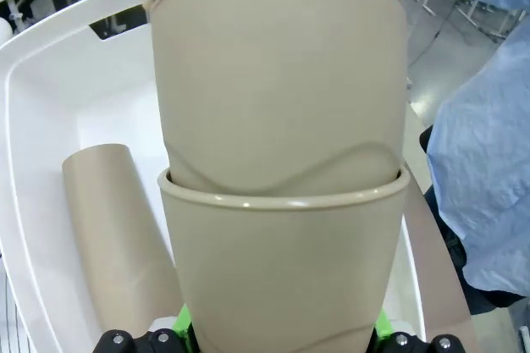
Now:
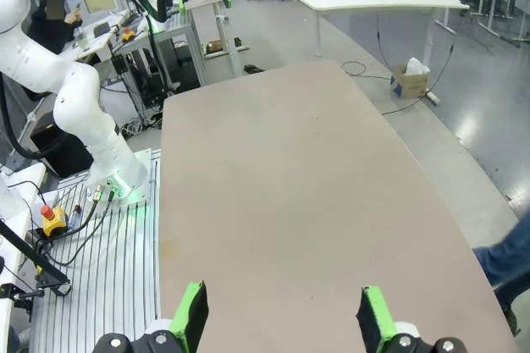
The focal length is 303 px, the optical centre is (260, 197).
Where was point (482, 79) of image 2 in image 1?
[456, 67]
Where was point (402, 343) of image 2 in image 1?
on the gripper
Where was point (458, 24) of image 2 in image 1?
[437, 6]
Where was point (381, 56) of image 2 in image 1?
hidden
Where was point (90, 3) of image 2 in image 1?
out of view
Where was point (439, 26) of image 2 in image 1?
[418, 4]
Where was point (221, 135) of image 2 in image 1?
hidden
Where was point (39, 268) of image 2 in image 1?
out of view
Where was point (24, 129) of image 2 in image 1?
out of view
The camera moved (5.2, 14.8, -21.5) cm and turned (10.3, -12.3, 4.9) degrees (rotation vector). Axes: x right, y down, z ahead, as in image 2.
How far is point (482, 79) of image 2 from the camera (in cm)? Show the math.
Same point in image 1: (456, 67)
Lens distortion: too large to triangulate
Depth by eye ≈ 227.4 cm
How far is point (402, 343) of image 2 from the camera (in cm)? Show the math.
Same point in image 1: it moves with the camera, so can't triangulate
Depth by eye ≈ 8.8 cm
